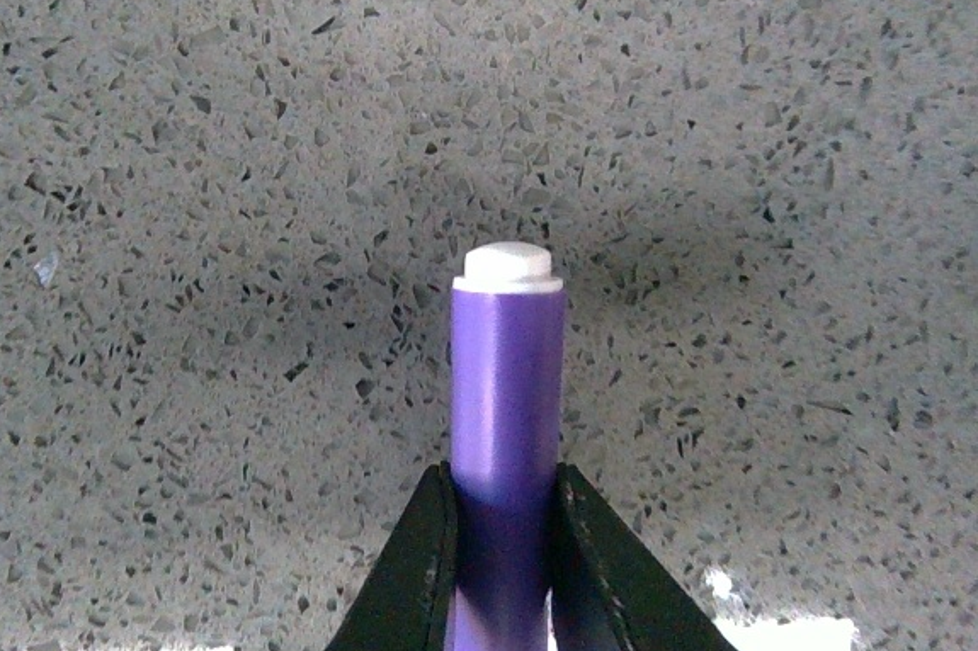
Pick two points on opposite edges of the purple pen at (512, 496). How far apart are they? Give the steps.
Physical span ≈ 1.2 cm
Endpoints: (458, 494), (550, 498)
Apparent span = √((550 - 458)² + (498 - 494)²) = 92 px
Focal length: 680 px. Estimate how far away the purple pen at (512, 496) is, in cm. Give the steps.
Distance from the camera = focal length × physical span / apparent span = 680 × 1.2 / 92 = 8.9 cm
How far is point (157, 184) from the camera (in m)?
0.10
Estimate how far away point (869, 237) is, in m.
0.11
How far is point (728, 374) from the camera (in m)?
0.11
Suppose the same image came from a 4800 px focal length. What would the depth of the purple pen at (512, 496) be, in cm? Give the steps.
Distance from the camera = focal length × physical span / apparent span = 4800 × 1.2 / 92 = 62.6 cm
